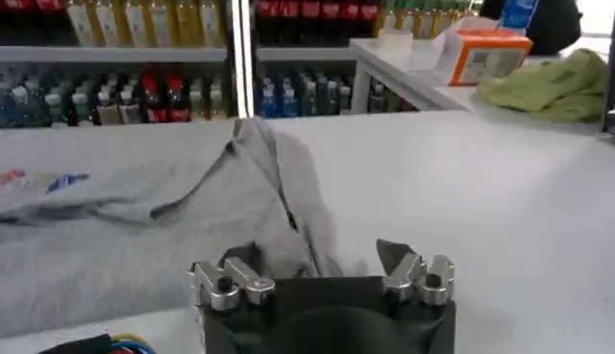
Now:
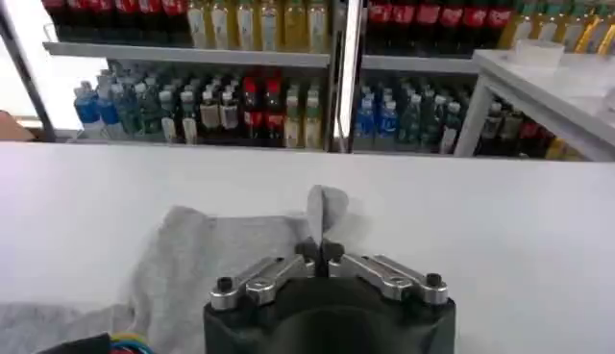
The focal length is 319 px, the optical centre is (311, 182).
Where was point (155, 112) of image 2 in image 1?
[42, 117]
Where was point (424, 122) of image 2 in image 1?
[321, 105]
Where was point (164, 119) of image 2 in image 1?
[55, 124]
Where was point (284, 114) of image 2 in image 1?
[190, 109]
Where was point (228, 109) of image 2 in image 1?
[129, 108]
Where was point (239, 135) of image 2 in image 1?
hidden
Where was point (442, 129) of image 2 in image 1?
[338, 110]
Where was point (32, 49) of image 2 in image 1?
out of view
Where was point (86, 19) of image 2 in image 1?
out of view
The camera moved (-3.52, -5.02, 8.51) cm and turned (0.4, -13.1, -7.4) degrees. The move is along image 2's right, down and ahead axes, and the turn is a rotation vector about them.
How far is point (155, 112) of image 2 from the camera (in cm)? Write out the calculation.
In image 1: (42, 117)
Lens distortion: small
With the camera's turn undone = (42, 117) rotated by (-0.4, 13.1, 7.4) degrees = (157, 103)
Shift in y = 103 − 112 = -9 px, too small to triangulate
Depth by eye ≈ 107.5 cm
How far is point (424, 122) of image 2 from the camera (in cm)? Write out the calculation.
In image 1: (321, 105)
Lens distortion: small
With the camera's turn undone = (321, 105) rotated by (-0.4, 13.1, 7.4) degrees = (406, 111)
Shift in x = 406 − 424 = -18 px
Pixels from centre = 406 − 311 = 95 px
Depth = (focal length × move right − pixels from centre × move ahead) ÷ shift = (319 × (-3.52) − 95 × 8.51) ÷ (-18) = (-1122.88 − 808.45) ÷ (-18) = -1931.33 ÷ (-18) = 107.3 cm
